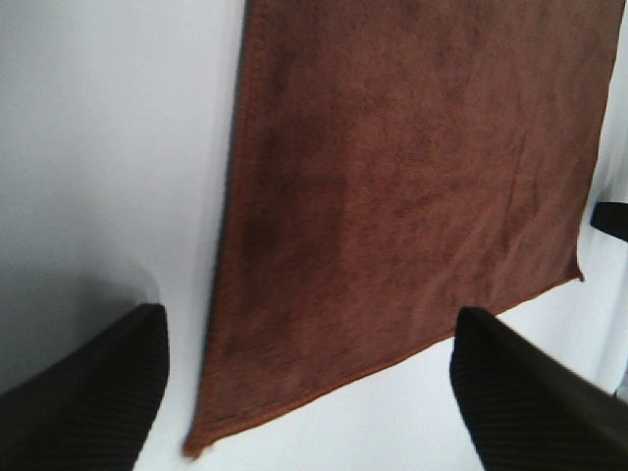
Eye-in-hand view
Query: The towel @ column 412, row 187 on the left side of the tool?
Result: no
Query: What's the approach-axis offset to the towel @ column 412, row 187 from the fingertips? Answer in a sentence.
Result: Counting only the direction the gripper points, the towel @ column 412, row 187 is ahead of the jaw tips by 8.5 cm.
